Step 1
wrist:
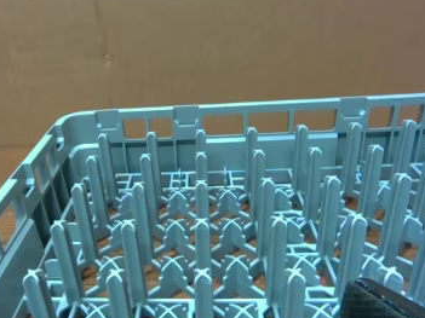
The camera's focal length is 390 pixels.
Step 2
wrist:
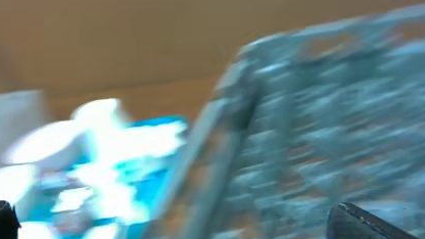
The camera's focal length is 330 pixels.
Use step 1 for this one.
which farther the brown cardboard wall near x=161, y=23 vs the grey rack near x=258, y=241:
the brown cardboard wall
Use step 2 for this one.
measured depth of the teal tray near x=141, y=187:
42.2 cm
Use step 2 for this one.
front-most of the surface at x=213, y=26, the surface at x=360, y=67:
the surface at x=360, y=67
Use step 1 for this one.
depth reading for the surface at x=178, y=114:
45.8 cm
